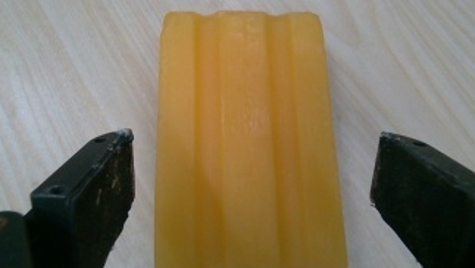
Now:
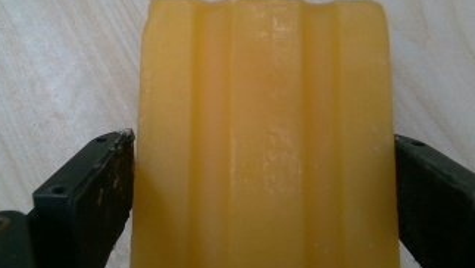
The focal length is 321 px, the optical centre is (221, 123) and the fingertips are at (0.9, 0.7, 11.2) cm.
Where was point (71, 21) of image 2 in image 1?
[102, 36]
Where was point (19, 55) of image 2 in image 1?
[65, 62]
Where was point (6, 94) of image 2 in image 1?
[59, 99]
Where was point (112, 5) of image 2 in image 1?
[132, 24]
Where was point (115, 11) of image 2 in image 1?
[134, 28]
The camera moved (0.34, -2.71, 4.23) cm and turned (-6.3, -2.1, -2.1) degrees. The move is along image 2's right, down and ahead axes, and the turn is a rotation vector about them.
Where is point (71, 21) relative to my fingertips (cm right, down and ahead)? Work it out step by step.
Same point in image 1: (102, 36)
Lens distortion: small
Corrected for the turn = (102, 36) rotated by (6.3, 2.1, 2.1) degrees = (115, -6)
Parallax in x = 115 - 71 = 44 px
Pixels from centre = 115 - 221 = -106 px
Depth = (focal length * move right - pixels from centre * move ahead) / parallax = (321 * 0.34 - (-106) * 4.23) / 44 = (109.14 - (-448.38)) / 44 = 557.52 / 44 = 12.7 cm
Right of the camera = (x - centre x) * depth / focal length = (71 - 221) * 12.7 / 321 = -5.9 cm
Down from the camera = (y - centre y) * depth / focal length = (21 - 123) * 12.7 / 321 = -4.0 cm
From the fingertips = (right, down, depth) - fingertips = (-5.9, -4.0, 12.7) - (0.9, 0.7, 11.2) = (-6.8, -4.7, 1.5) cm
If I closed now, would that point be between the fingertips? no
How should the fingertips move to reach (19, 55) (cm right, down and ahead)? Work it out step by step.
Same point in image 1: (65, 62)
Lens distortion: small
Corrected for the turn = (65, 62) rotated by (6.3, 2.1, 2.1) degrees = (78, 20)
Parallax in x = 78 - 19 = 59 px
Pixels from centre = 78 - 221 = -143 px
Depth = (focal length * move right - pixels from centre * move ahead) / parallax = (321 * 0.34 - (-143) * 4.23) / 59 = (109.14 - (-604.89)) / 59 = 714.03 / 59 = 12.1 cm
Right of the camera = (x - centre x) * depth / focal length = (19 - 221) * 12.1 / 321 = -7.6 cm
Down from the camera = (y - centre y) * depth / focal length = (55 - 123) * 12.1 / 321 = -2.6 cm
From the fingertips = (right, down, depth) - fingertips = (-7.6, -2.6, 12.1) - (0.9, 0.7, 11.2) = (-8.5, -3.3, 0.9) cm
If I closed now, would that point be between the fingertips? no
